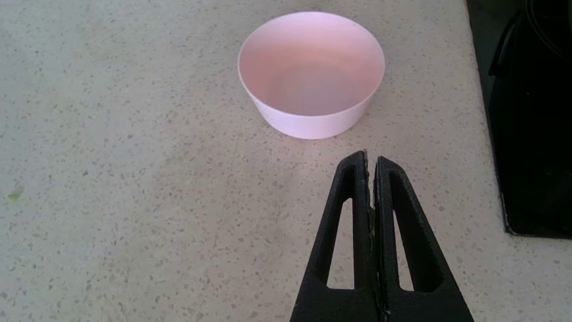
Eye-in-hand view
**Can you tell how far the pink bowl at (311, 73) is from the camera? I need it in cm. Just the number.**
39.1

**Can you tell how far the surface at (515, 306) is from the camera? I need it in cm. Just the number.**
26.3

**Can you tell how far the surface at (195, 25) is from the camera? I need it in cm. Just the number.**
45.8

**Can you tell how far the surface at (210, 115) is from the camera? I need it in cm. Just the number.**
38.2

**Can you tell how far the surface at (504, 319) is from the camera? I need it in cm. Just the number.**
25.9

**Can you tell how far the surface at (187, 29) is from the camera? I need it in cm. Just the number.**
45.5

